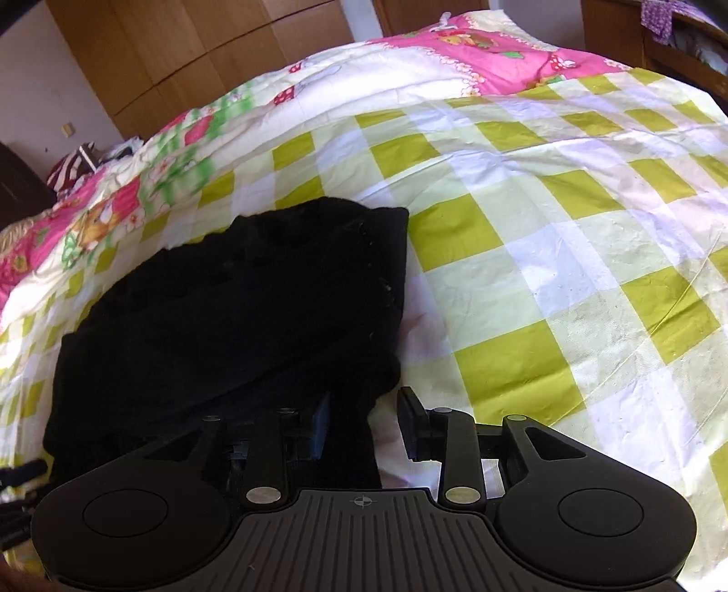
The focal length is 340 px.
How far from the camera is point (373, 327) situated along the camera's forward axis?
17.8 centimetres

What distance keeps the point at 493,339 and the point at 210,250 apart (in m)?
0.274

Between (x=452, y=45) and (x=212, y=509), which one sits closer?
(x=212, y=509)

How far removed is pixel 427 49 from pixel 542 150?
0.294 meters

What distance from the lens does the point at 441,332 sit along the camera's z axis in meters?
0.183

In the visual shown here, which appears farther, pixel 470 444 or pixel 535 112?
pixel 535 112

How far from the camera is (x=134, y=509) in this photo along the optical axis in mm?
44

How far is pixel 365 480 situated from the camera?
13.0 centimetres

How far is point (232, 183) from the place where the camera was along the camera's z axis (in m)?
0.380

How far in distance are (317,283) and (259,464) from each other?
0.145 meters

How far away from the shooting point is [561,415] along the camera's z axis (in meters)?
0.137

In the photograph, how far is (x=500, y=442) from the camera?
0.084 meters

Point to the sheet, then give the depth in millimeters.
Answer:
[568,237], 183 millimeters

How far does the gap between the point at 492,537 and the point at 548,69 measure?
0.566 meters

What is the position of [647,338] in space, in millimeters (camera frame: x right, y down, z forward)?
(151, 12, 135)

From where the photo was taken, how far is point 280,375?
7.14 inches

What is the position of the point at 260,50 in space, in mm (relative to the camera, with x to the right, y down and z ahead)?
(-613, -1566, 1486)
